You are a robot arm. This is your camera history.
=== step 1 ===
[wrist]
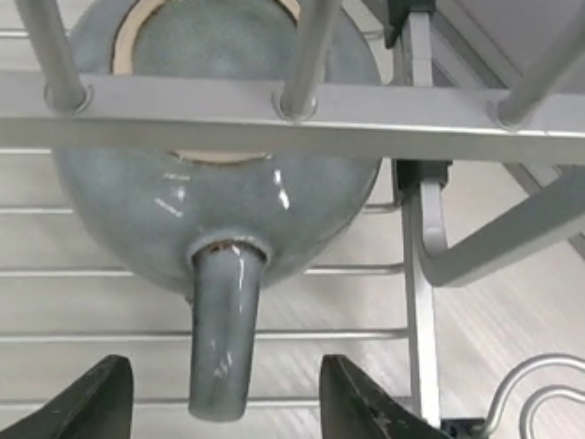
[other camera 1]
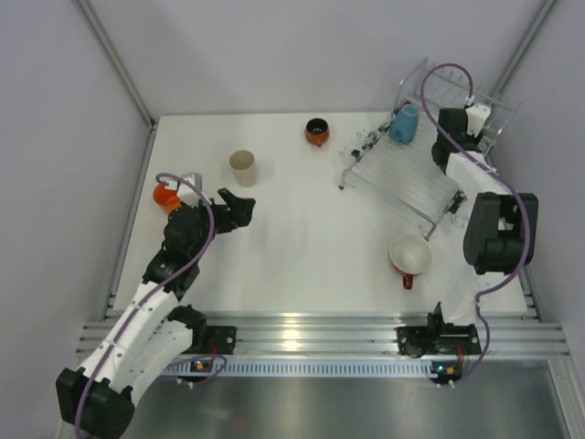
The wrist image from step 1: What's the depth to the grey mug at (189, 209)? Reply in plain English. From the lens, the grey mug at (189, 209) is about 16.8 cm away.
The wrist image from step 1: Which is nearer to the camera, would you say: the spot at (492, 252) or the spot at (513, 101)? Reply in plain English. Looking at the spot at (492, 252) and the spot at (513, 101), the camera sits closer to the spot at (513, 101).
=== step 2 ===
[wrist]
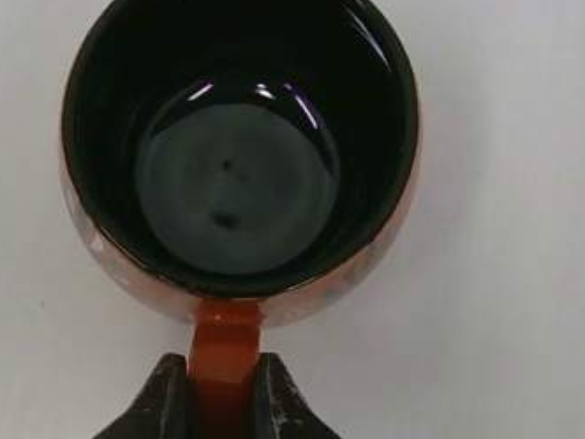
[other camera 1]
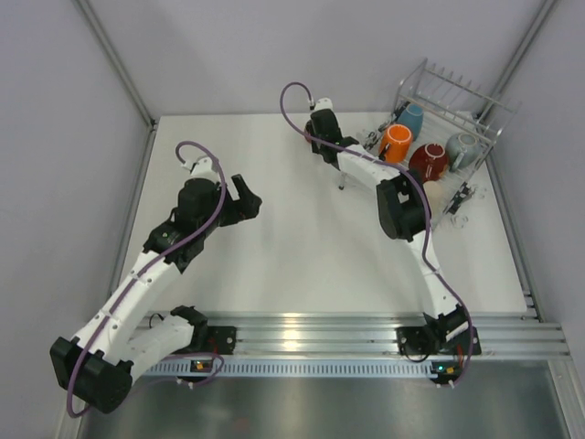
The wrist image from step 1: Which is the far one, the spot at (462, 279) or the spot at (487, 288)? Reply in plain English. Of the spot at (462, 279) and the spot at (487, 288), the more distant from the viewpoint is the spot at (487, 288).
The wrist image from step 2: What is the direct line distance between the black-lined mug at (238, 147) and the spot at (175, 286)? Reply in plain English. The actual distance between the black-lined mug at (238, 147) and the spot at (175, 286) is close to 6.1 cm.
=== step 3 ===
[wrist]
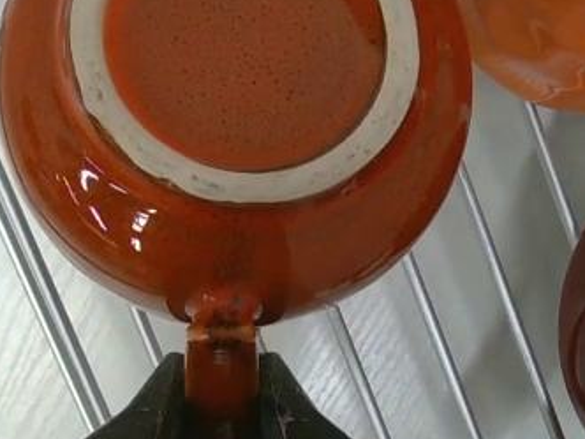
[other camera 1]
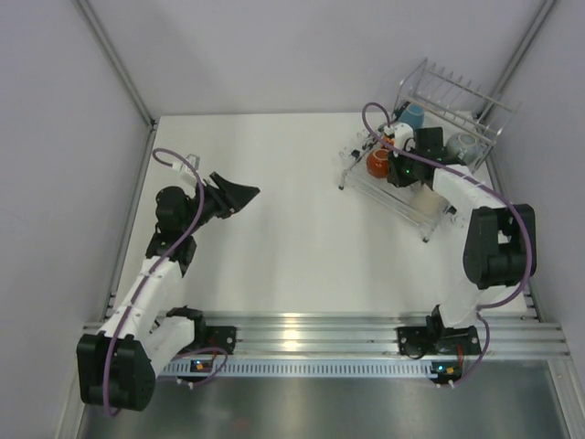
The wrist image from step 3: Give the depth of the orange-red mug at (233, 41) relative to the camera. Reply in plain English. Seen from the camera, the orange-red mug at (233, 41) lies at a depth of 10.3 cm.
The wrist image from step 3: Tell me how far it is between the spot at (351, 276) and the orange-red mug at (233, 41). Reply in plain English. The straight-line distance between the spot at (351, 276) and the orange-red mug at (233, 41) is 4.0 cm.
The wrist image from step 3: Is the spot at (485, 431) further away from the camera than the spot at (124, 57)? yes
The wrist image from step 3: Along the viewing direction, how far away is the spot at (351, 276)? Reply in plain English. From where the picture was taken, the spot at (351, 276) is about 11.0 cm away.
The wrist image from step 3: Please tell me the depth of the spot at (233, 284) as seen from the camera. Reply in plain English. The spot at (233, 284) sits 10.5 cm from the camera.
